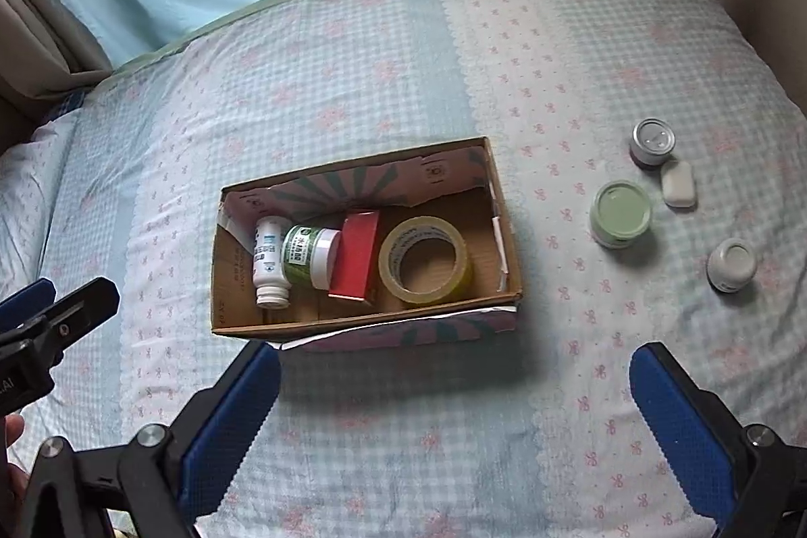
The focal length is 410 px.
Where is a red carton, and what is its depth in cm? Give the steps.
Location: (354, 257)
Edge pixels: (348, 298), (366, 211)
Apparent span = √((366 − 348)² + (298 − 211)²) = 89 px
Actual span ≈ 10.0 cm
Depth = focal length × actual span ÷ apparent span = 410 × 10.0 ÷ 89 = 46.1 cm
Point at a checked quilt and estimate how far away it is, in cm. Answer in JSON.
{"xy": [452, 443], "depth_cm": 38.1}
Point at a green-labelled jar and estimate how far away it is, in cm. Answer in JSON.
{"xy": [310, 257], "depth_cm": 41.7}
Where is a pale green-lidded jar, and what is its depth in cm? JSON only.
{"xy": [620, 213], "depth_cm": 41.8}
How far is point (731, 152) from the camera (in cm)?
45.3
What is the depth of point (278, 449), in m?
0.396
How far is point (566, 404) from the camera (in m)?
0.381
